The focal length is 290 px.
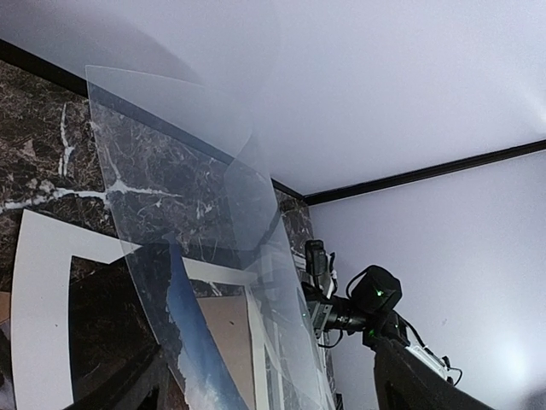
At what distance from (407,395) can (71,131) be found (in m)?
0.30

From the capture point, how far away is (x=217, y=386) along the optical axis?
1.070 feet

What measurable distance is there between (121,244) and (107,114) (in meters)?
0.14

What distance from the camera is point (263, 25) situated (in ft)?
0.81

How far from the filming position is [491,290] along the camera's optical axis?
748mm

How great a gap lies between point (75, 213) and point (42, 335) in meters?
0.11

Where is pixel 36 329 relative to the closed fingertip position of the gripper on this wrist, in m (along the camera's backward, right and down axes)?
(-0.063, -0.171, 0.036)

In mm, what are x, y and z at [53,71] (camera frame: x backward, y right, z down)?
(-211, -206, -131)

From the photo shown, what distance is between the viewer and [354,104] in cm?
42.9

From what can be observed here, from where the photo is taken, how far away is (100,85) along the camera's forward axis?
24.9 centimetres

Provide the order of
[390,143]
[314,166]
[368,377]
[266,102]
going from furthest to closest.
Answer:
[368,377], [314,166], [390,143], [266,102]

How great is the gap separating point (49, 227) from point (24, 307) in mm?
66

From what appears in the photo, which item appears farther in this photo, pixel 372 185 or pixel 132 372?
pixel 372 185

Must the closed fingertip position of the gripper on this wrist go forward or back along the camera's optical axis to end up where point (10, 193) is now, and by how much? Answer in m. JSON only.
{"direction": "forward", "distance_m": 0.068}

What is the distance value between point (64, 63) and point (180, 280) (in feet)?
0.89

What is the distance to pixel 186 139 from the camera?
1.271 feet

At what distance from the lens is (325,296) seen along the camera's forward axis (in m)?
0.43

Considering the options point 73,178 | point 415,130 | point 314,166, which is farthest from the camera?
point 314,166

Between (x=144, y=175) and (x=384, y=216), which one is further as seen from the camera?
(x=384, y=216)

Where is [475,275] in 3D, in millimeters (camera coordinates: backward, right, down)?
(-782, 697, 230)

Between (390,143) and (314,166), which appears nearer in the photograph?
(390,143)

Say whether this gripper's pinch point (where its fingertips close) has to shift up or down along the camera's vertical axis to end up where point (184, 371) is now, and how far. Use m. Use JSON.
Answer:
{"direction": "down", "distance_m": 0.131}

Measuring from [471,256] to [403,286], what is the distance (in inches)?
10.22

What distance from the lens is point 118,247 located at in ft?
0.83

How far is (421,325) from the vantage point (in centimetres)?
83.4

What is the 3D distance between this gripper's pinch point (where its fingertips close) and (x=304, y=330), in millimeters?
343

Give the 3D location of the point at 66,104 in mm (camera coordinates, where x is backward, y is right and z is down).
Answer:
(-218, -186, -95)
